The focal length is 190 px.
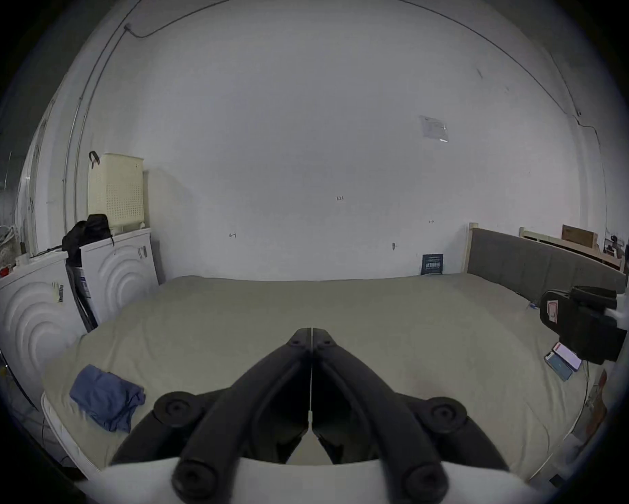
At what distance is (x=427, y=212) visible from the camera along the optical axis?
108.8 centimetres

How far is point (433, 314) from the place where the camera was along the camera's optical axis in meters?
0.657

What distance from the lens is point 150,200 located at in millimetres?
1029

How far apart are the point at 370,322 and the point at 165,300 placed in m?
0.953

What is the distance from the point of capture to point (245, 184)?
1035mm

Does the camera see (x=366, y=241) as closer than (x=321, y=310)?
No

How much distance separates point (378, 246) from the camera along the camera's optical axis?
113.1 cm

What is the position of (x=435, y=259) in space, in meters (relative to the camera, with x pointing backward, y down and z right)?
(-1.150, 0.050, 0.819)

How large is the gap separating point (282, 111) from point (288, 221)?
0.675 meters

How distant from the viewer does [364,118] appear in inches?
37.61

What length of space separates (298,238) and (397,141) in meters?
0.850

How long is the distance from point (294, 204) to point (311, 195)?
10.8 centimetres

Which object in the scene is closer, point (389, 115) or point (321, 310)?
point (321, 310)

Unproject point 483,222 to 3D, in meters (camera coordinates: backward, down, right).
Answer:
(-1.103, -0.218, 1.300)

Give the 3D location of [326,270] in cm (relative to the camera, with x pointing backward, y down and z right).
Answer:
(-115.6, 11.1, 7.5)

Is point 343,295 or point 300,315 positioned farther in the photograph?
point 343,295

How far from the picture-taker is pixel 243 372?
41.9 cm

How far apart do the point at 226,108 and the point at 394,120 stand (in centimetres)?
105.4

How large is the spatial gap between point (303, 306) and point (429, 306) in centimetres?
54.3

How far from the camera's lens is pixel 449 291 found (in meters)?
0.825

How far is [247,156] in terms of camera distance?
3.269 feet
